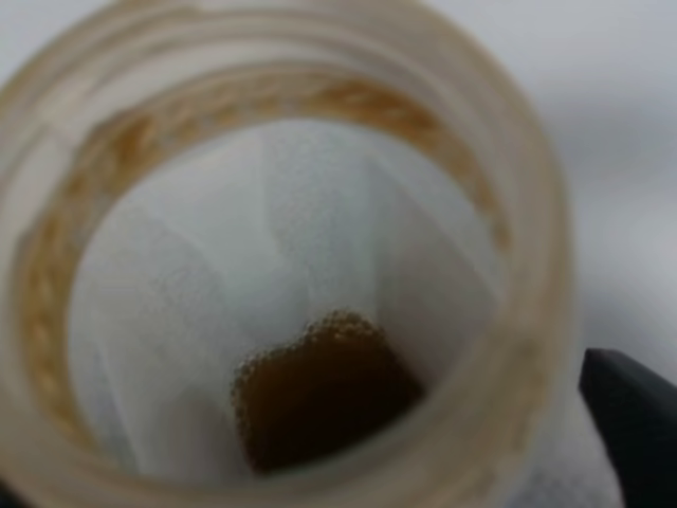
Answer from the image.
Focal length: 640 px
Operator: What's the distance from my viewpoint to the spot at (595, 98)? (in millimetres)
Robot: I'd estimate 218 mm.
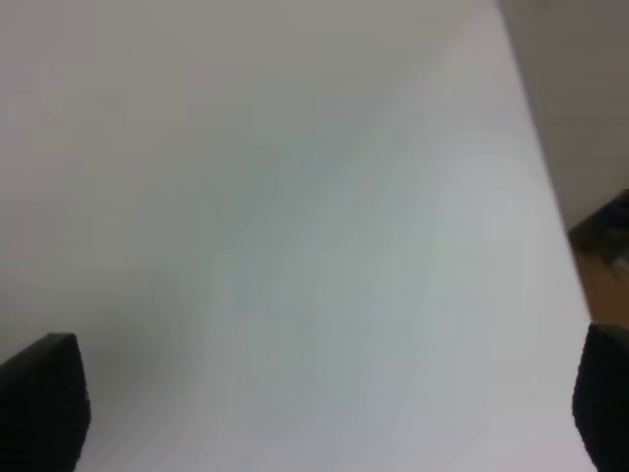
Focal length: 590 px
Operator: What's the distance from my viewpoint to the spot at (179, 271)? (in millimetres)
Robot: I'd estimate 328 mm.
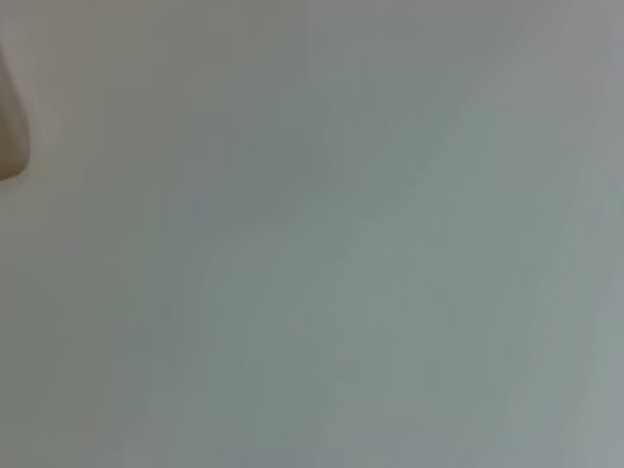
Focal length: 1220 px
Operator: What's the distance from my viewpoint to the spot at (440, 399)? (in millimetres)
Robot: I'd estimate 384 mm.
